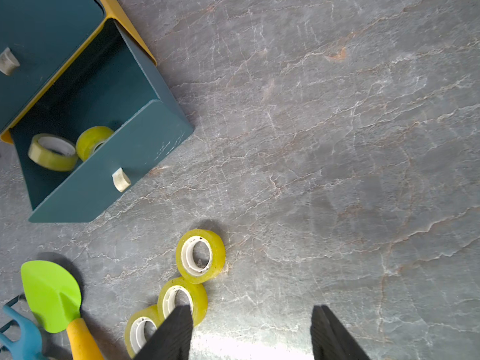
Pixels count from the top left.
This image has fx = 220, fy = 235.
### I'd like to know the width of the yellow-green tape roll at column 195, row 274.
Roughly 5.1cm.

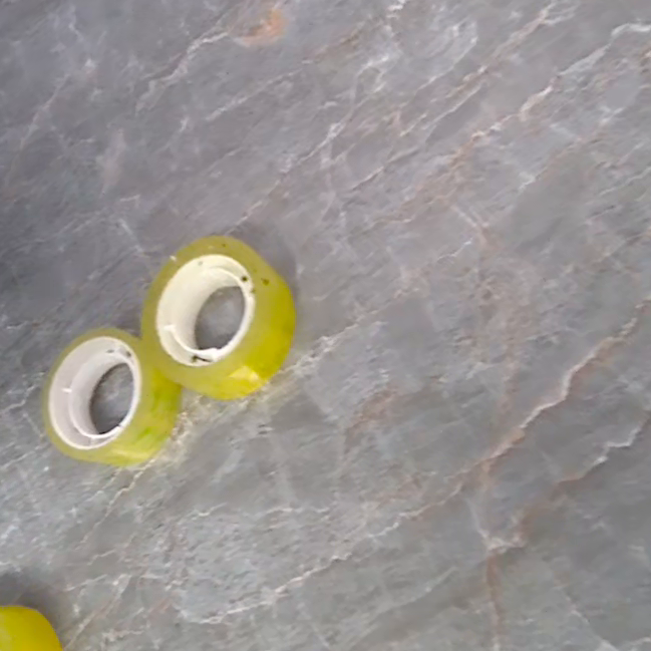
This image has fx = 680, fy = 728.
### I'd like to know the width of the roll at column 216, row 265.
Roughly 5.1cm.

